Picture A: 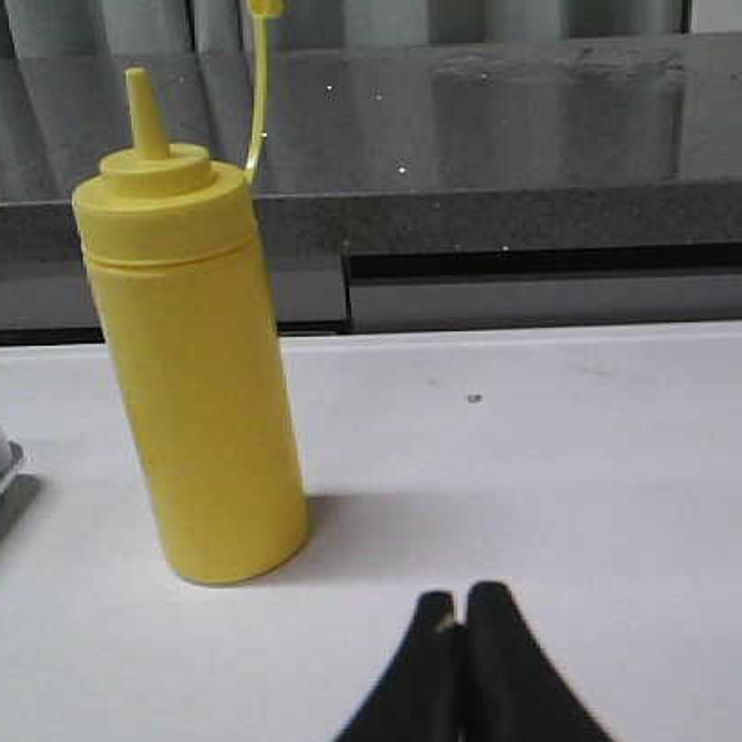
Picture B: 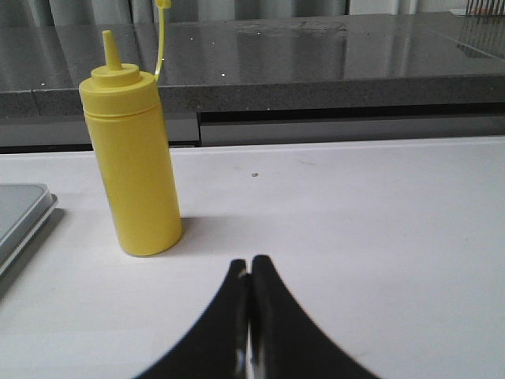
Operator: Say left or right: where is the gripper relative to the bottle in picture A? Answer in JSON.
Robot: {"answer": "right"}
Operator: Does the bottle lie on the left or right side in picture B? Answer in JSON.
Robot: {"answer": "left"}
